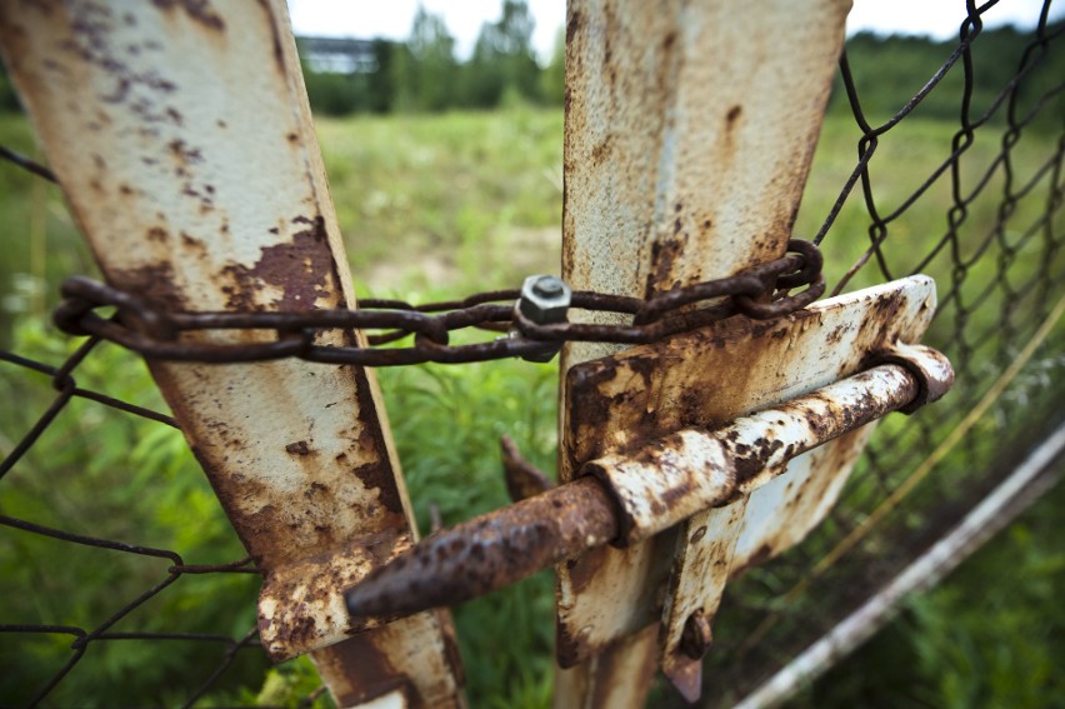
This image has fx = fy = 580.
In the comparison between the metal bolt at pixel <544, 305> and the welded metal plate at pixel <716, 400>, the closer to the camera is the metal bolt.
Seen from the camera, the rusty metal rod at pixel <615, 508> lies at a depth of 20.1cm.
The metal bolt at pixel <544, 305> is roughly 1.7cm across.
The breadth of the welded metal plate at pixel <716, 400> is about 10.4cm.
